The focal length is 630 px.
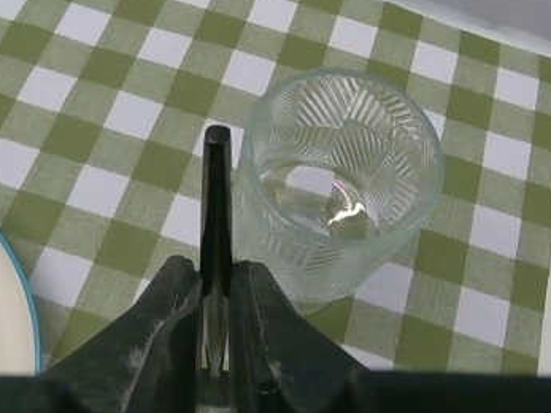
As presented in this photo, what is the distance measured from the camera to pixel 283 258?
0.745 feet

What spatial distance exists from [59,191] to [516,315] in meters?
0.236

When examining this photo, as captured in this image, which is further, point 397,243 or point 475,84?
point 475,84

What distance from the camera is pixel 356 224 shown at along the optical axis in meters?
0.301

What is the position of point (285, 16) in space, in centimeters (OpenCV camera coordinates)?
(0.5, -11.4, 37.3)

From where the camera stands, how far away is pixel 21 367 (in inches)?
10.13

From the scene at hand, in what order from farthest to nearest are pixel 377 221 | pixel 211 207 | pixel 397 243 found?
pixel 377 221 → pixel 397 243 → pixel 211 207

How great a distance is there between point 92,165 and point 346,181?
0.428 feet

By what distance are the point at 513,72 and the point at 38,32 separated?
0.279 meters

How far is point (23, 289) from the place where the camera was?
0.870 ft

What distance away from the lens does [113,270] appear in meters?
0.295

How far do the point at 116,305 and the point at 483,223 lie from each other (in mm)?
193

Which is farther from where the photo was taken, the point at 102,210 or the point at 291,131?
the point at 102,210

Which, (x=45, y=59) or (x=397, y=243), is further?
(x=45, y=59)

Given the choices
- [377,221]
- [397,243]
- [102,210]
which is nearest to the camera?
[397,243]

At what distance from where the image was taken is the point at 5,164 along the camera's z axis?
0.308 meters

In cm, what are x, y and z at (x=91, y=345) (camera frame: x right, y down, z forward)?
(-2.7, 2.1, 9.1)

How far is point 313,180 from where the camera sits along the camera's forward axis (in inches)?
12.81

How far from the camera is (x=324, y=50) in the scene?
1.205ft

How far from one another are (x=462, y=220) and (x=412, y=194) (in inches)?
4.98

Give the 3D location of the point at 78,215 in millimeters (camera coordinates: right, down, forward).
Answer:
(-98, 4, 303)

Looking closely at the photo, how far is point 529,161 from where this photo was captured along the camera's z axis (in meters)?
0.355

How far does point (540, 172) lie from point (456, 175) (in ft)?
0.160
